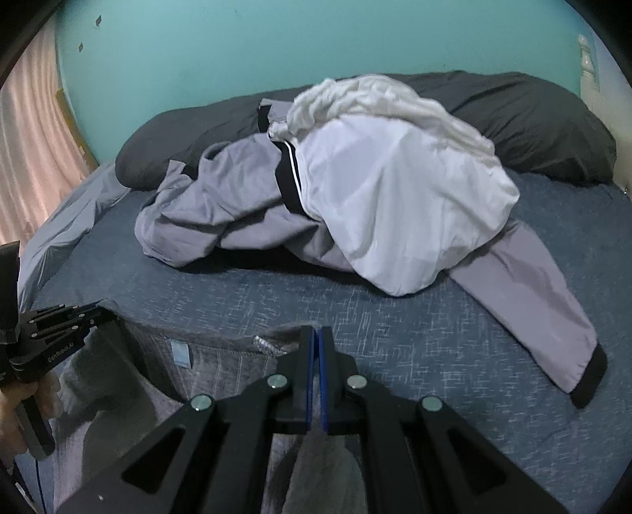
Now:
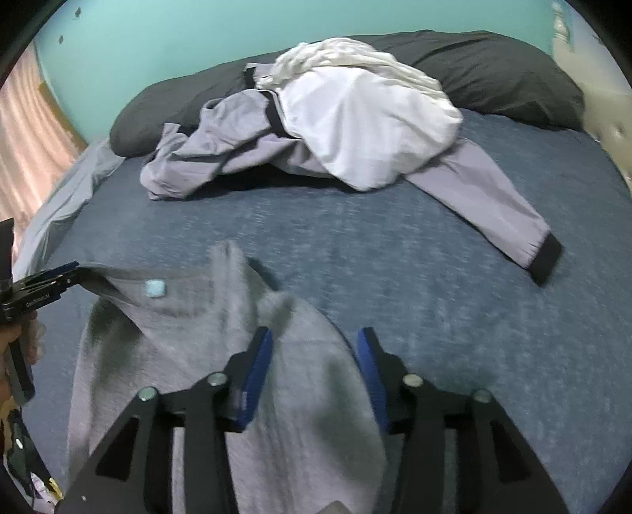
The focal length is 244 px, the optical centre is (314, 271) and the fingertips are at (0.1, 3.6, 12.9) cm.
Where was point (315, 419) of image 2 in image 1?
out of view
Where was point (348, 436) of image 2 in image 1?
out of view
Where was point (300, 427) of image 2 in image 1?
out of view
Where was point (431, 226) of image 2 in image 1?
[475, 347]
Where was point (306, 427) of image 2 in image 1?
out of view
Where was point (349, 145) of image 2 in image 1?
[386, 237]
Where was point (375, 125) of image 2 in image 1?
[421, 210]
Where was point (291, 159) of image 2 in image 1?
[308, 247]
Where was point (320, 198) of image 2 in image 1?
[342, 302]
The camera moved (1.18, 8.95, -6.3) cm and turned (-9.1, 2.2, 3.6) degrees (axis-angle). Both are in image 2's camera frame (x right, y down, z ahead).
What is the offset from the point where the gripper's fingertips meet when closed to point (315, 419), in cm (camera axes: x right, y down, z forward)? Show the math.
In image 1: out of view, so can't triangulate
Depth ≈ 15.8 cm
Right of the camera ≈ 0.1 cm
Down from the camera ≈ 11.1 cm
Offset = (right, down, depth) − fingertips = (0.1, 11.1, 15.8) − (0.1, 3.6, 12.9) = (0.0, 7.5, 2.9) cm
If I closed now, would that point be between the fingertips? no
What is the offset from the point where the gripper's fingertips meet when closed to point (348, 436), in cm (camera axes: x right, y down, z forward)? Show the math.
In image 1: out of view, so can't triangulate
Depth ≈ 15.0 cm
Right of the camera ≈ 2.5 cm
Down from the camera ≈ 12.2 cm
Offset = (right, down, depth) − fingertips = (2.5, 12.2, 15.0) − (0.1, 3.6, 12.9) = (2.4, 8.6, 2.1) cm
If I closed now, would that point be between the fingertips? no
